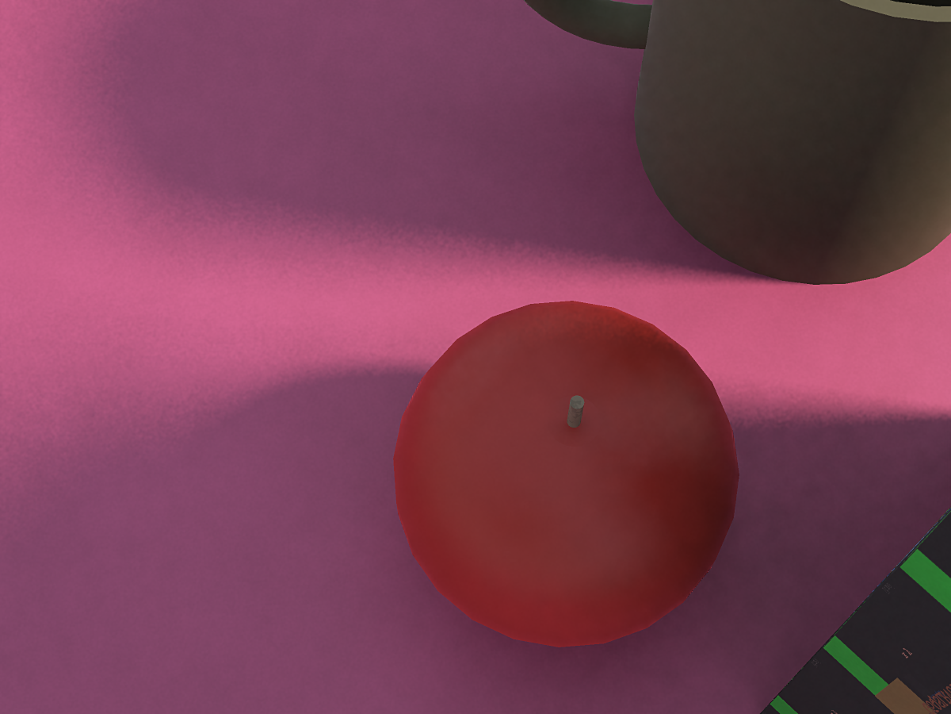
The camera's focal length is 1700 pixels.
Prompt: What's the camera depth reading for the surface at 816,278?
Response: About 15.1 inches.

Prompt: The surface at 684,467 or the surface at 135,80, farther from camera?
Response: The surface at 135,80.

Prompt: I need the actual distance from the surface at 604,464 to the surface at 135,80, not the on-screen one.
Response: About 6.6 inches.

Prompt: The surface at 604,464 is how far from the camera?
Response: About 12.0 inches.

